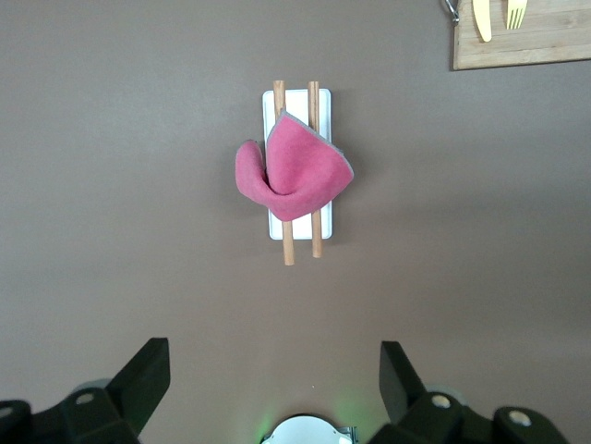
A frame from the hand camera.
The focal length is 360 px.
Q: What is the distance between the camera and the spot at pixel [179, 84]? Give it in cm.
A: approx. 56.1 centimeters
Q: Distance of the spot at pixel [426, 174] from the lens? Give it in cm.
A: approx. 58.6 centimeters
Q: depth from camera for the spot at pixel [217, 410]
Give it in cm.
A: approx. 71.6 centimeters
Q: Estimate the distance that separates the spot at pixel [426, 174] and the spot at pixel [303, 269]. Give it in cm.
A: approx. 26.2 centimeters
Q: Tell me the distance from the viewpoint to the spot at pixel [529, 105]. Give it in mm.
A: approx. 554 millimeters
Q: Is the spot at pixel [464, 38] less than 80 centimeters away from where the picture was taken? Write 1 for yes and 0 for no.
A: 1
